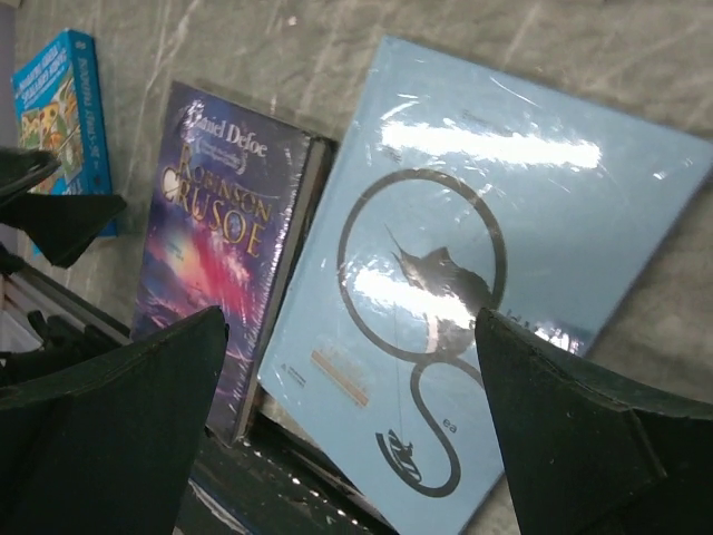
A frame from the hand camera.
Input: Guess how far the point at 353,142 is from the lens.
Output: That's 8.8 in.
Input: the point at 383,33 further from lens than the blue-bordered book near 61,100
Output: No
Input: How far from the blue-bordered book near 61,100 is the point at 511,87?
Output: I'd say 17.2 in.
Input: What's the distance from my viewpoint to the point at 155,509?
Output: Its depth is about 4.0 in.
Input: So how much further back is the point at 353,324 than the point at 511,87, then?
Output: The point at 353,324 is 2.2 in farther back.
